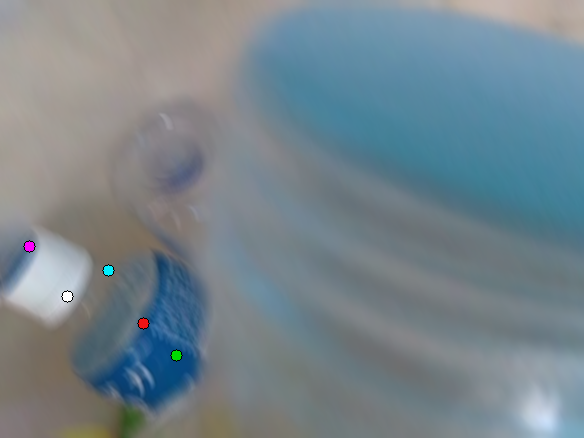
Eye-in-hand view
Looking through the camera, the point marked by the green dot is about 189 mm away.
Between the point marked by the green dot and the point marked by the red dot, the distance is 16 mm.
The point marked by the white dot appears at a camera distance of 197 mm.
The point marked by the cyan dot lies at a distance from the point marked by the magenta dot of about 30 mm.
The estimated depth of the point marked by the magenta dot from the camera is 194 mm.
